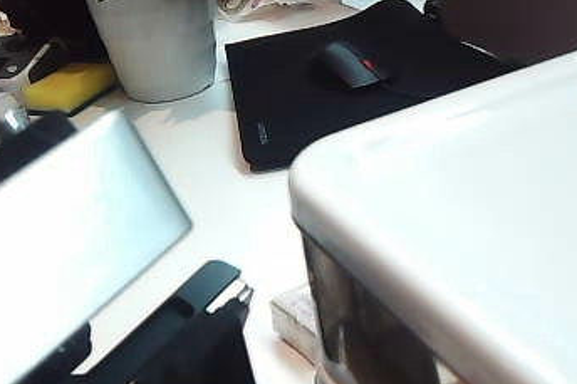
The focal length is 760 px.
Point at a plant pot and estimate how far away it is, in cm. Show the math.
Position in the image: (156, 32)
Edge pixels: (108, 47), (213, 40)
Apparent span = √((213 − 108)² + (47 − 40)²) = 105 px
True span ≈ 12.8 cm
Distance from the camera = focal length × true span ÷ apparent span = 760 × 12.8 ÷ 105 = 92.6 cm
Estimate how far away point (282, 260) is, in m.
0.605
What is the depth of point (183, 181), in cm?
75.3
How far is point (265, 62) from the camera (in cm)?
94.8
